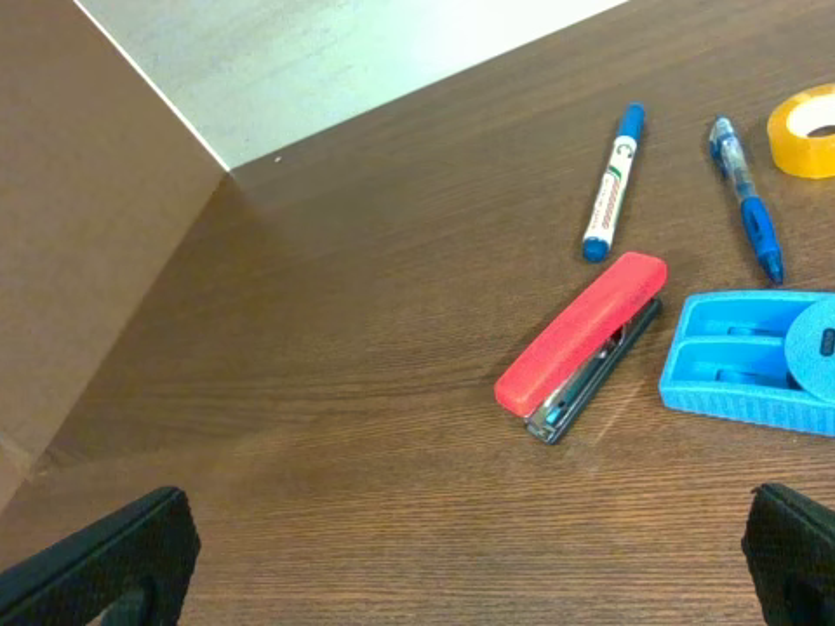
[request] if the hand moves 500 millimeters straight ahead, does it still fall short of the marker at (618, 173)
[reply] no
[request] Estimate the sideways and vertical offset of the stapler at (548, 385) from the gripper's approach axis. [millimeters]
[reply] The sideways and vertical offset from the gripper's axis to the stapler at (548, 385) is 31 millimeters to the right and 61 millimeters down.
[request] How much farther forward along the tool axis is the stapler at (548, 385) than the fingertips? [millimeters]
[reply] 132 millimeters or so.
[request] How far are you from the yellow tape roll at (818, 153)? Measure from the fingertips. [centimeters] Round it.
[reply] Around 28 centimeters to the yellow tape roll at (818, 153).
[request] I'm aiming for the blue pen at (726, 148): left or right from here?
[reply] Hmm, right.
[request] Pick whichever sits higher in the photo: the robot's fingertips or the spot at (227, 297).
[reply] In the photo, the spot at (227, 297) appears higher than the robot's fingertips.
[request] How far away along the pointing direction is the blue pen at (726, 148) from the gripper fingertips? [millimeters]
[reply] 262 millimeters.
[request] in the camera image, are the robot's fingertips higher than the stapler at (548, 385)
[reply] No.
